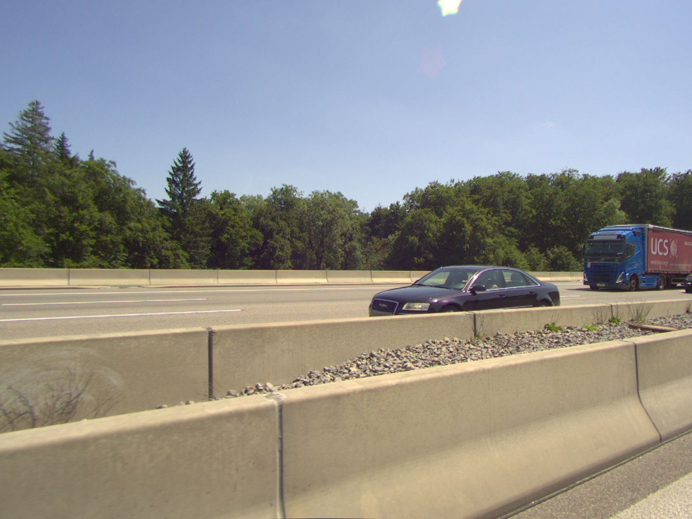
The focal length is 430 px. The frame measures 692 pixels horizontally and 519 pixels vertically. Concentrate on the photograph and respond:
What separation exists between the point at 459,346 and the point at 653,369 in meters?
1.77

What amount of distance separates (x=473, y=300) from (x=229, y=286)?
13802 millimetres

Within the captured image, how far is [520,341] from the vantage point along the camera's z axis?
5.34 m

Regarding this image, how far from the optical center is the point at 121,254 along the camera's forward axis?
58456 millimetres

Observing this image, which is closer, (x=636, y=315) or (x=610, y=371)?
(x=610, y=371)

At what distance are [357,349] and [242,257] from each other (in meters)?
73.7

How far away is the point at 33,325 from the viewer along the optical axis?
8345mm

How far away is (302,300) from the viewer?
14.6 meters

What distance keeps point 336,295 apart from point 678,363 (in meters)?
13.0

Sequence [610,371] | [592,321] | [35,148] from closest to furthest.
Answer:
[610,371]
[592,321]
[35,148]

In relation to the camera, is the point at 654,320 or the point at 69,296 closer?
the point at 654,320

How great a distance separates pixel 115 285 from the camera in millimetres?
18967

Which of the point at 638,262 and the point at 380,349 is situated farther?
the point at 638,262

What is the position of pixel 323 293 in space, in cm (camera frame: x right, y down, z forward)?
(-96, 137, 1789)

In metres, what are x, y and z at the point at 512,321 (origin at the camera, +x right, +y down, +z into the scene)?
(2.36, 0.85, 6.18)

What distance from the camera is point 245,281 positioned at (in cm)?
2331

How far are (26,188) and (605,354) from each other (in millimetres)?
60091

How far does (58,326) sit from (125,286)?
37.7 feet

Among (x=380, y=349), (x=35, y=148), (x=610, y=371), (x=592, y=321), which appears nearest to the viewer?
(x=610, y=371)

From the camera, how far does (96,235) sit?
48275mm

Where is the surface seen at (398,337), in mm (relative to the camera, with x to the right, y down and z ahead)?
(611, 886, 5030)

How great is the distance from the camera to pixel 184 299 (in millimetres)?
13647

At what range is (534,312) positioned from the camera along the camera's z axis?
6478 mm
